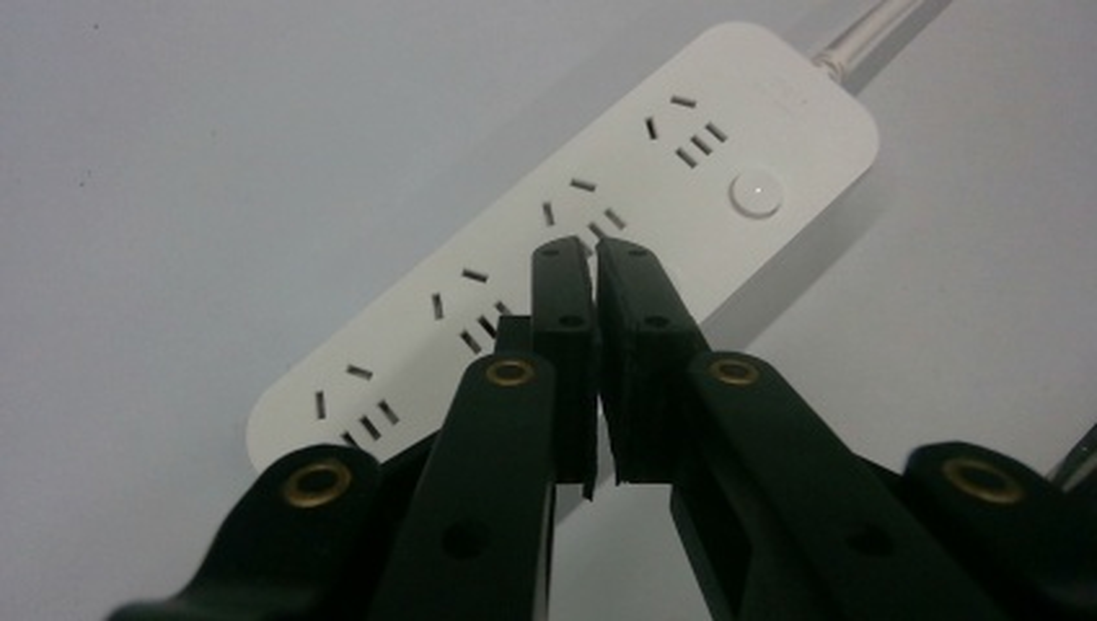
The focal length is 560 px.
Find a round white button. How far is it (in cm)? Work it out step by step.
Location: (756, 190)
Edges: (730, 195), (782, 195)
Apparent size = 782 - 730 = 52 px
Physical size: about 1.5 cm
Distance = focal length * physical size / apparent size = 560 * 1.5 / 52 = 16.2 cm
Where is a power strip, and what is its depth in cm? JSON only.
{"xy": [715, 161], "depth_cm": 16.8}
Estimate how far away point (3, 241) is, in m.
0.206
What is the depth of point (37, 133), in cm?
21.8
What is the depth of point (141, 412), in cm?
18.6
